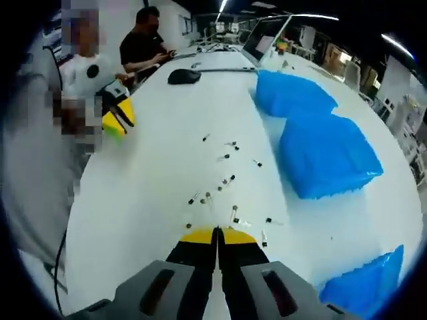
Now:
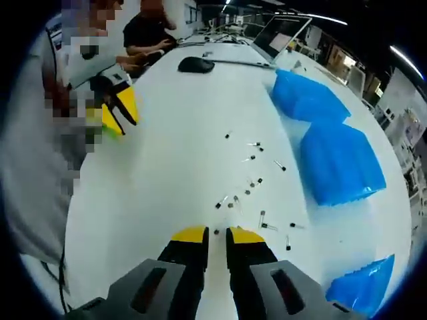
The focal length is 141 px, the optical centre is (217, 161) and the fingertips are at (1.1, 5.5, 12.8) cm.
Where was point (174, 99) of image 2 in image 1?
[163, 109]
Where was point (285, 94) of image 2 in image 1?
[265, 93]
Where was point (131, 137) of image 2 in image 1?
[128, 143]
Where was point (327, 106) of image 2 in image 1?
[313, 100]
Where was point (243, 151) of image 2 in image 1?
[218, 150]
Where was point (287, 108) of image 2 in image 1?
[267, 106]
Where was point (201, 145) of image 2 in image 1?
[181, 149]
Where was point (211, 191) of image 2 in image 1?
[186, 190]
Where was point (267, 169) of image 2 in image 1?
[242, 166]
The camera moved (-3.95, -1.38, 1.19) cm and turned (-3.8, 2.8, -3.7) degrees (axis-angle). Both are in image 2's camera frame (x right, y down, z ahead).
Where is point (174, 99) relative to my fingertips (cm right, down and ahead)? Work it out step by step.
Same point in image 1: (163, 109)
Lens distortion: too large to triangulate
Depth ~ 23.8 cm
Right of the camera ~ -8.1 cm
Down from the camera ~ -11.7 cm
Offset = (right, down, depth) - fingertips = (-8.1, -11.7, 23.8) - (1.1, 5.5, 12.8) = (-9.2, -17.2, 11.0) cm
Would the fingertips close on that exact spot? no
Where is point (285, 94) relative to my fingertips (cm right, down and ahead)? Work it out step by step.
Same point in image 1: (265, 93)
Lens distortion: too large to triangulate
Depth ~ 22.4 cm
Right of the camera ~ 13.0 cm
Down from the camera ~ -12.7 cm
Offset = (right, down, depth) - fingertips = (13.0, -12.7, 22.4) - (1.1, 5.5, 12.8) = (11.9, -18.2, 9.6) cm
Would the fingertips close on that exact spot? no
